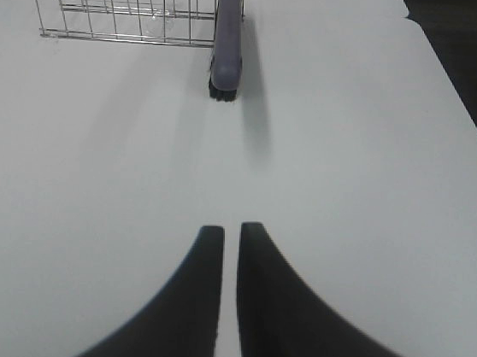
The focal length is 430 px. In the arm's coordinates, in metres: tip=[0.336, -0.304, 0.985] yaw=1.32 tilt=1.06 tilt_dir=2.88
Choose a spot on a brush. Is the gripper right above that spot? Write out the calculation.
Brush: at (228, 30)
Going straight down, the gripper lands: below the image
Offset right in the image ≈ 0.009 m
Offset up in the image ≈ 0.341 m
Image right, in the arm's axes = (cos(yaw), sin(yaw)) = (cos(1.32), sin(1.32)) = (0.248, 0.969)
Image up, in the arm's axes = (-sin(yaw), cos(yaw)) = (-0.969, 0.248)
Move = offset right × image right + offset up × image up = 0.009 × (0.248, 0.969) + 0.341 × (-0.969, 0.248) = (-0.328, 0.093) m
Target = tip + move = (0.336, -0.304) + (-0.328, 0.093) = (0.008, -0.211) m
Distance to move = √((-0.328)² + 0.093²) = 0.341 m
Lined up (within 0.02 m)? 0.341 ≥ 0.02, so no
